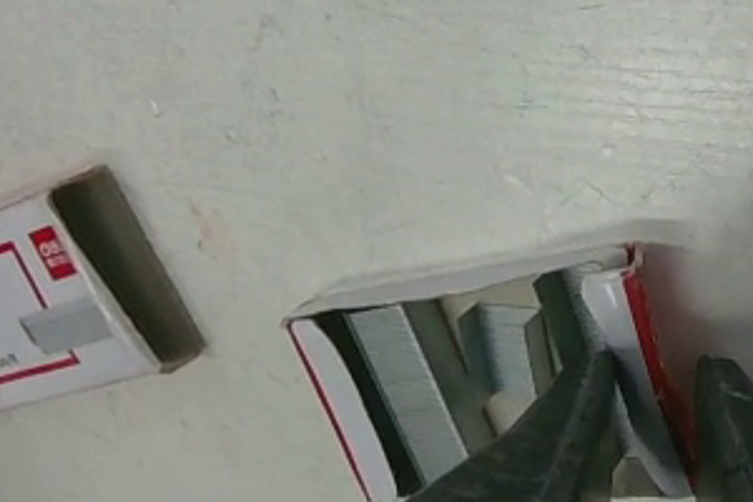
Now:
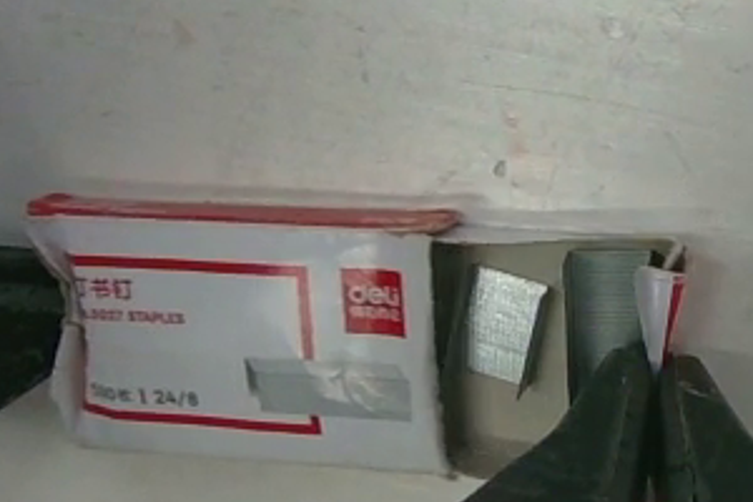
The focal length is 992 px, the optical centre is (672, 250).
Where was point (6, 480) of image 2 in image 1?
[10, 470]
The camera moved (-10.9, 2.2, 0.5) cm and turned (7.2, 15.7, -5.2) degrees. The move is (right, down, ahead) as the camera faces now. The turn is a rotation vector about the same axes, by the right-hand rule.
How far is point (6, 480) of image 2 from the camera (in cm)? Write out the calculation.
Match in image 1: (10, 470)
Lens distortion: too large to triangulate
Depth by eye: about 17.6 cm
